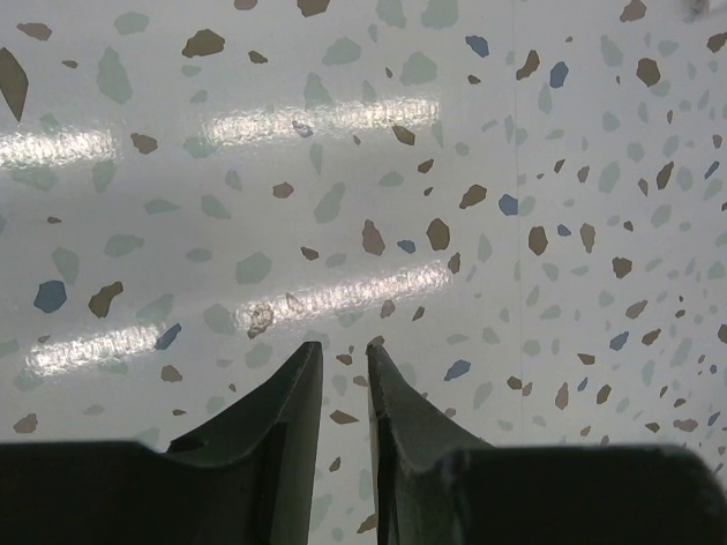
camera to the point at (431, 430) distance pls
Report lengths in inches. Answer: approx. 3.1 in
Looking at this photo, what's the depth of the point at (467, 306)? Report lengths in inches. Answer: approx. 10.9 in
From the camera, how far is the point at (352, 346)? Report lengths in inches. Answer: approx. 10.1 in
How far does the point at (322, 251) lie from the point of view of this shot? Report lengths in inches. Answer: approx. 9.5 in
